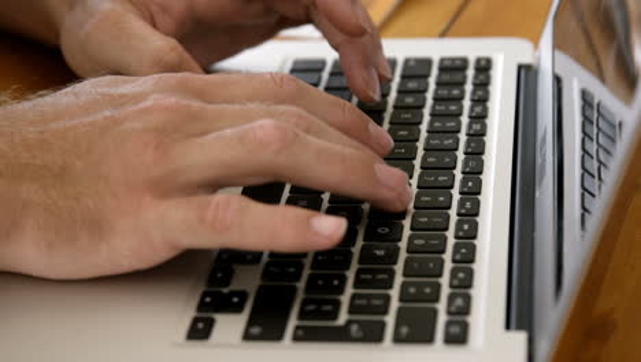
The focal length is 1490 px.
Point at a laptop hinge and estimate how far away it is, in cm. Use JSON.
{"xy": [522, 203], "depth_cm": 68.4}
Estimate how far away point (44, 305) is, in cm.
65.3
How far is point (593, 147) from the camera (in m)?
0.70
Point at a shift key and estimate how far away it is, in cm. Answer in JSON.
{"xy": [270, 313], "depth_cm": 62.5}
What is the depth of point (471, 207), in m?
0.68
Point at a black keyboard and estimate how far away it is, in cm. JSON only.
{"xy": [378, 242], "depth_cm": 65.9}
